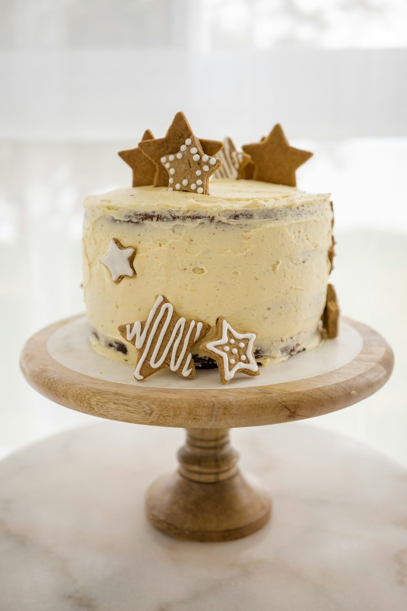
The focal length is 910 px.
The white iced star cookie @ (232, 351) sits 704 mm from the camera.
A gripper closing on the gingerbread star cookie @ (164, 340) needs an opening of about 63 mm.
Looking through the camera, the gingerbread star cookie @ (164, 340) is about 707 mm away.
